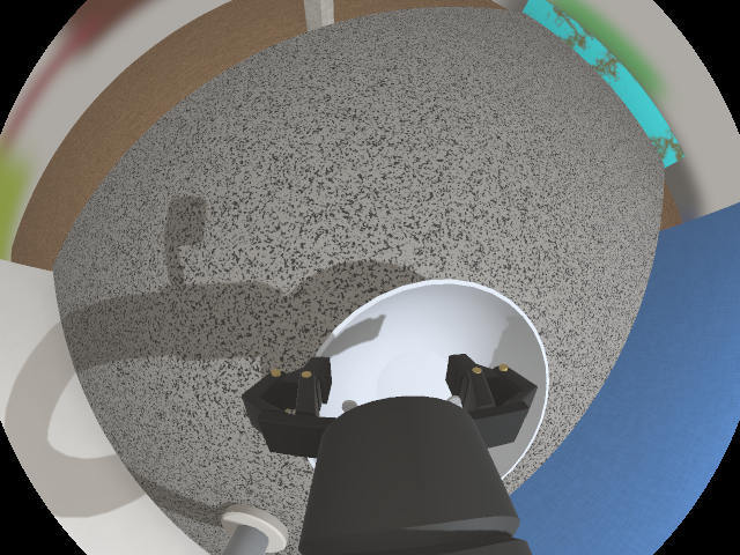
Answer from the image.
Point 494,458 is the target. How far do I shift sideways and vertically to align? right by 0.100 meters, down by 0.115 meters
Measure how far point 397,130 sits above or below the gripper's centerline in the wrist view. up by 0.196 meters
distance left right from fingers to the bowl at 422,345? right by 0.038 meters
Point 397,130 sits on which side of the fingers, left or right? right
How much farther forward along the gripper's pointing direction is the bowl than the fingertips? about 0.091 meters
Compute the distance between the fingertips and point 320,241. about 0.150 meters
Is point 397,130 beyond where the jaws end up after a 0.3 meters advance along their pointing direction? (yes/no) no
